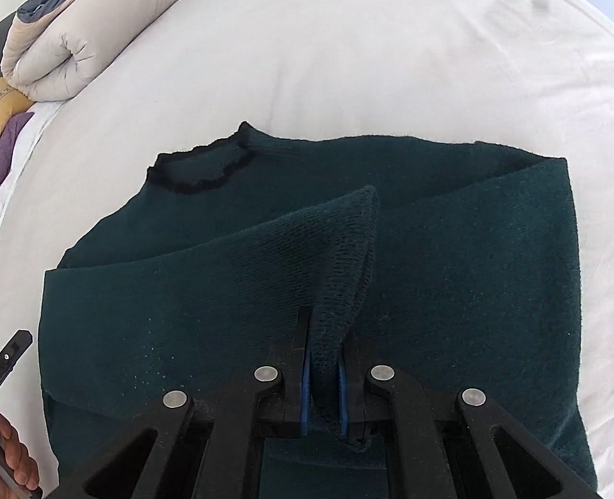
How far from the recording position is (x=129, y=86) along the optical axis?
532 millimetres

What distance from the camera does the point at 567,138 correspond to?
173 millimetres

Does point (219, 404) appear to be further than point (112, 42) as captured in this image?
No

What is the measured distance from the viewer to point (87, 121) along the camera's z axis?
54.7 cm

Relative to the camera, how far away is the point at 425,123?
228 mm

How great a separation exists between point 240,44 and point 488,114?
43.6cm

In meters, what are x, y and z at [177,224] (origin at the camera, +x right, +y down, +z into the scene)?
(-0.104, -0.019, 0.223)

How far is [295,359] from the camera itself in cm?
8.6

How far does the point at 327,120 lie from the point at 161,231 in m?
0.180

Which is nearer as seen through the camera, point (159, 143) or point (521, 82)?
point (521, 82)

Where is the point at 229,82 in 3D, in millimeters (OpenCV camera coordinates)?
(-118, -245, 380)

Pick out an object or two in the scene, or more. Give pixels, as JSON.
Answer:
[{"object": "bed", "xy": [427, 25]}, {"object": "rolled duvet", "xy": [86, 35]}, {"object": "sweater", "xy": [451, 275]}]

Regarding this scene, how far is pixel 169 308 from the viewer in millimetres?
188

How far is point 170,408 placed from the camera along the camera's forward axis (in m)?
0.063

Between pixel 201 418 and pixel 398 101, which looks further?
pixel 398 101

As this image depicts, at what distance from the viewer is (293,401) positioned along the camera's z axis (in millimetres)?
71

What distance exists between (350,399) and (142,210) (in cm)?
25.4

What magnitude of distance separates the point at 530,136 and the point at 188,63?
576 millimetres
